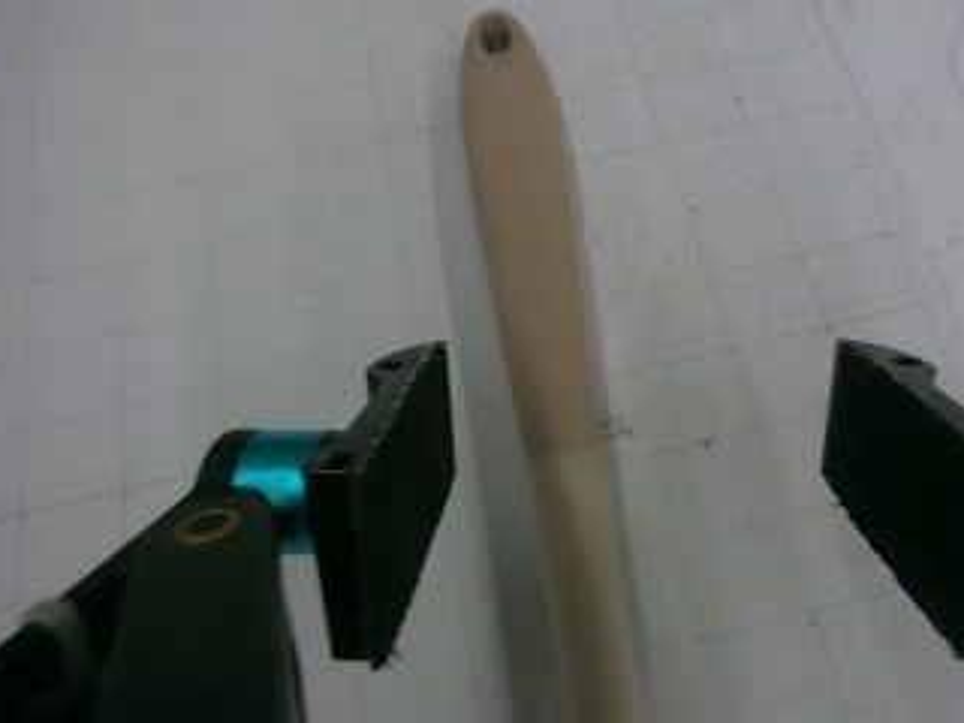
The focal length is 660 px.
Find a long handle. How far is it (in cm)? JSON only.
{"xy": [516, 158], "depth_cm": 15.5}
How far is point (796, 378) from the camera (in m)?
0.15
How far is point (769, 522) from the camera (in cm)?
13.8
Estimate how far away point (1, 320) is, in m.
0.16
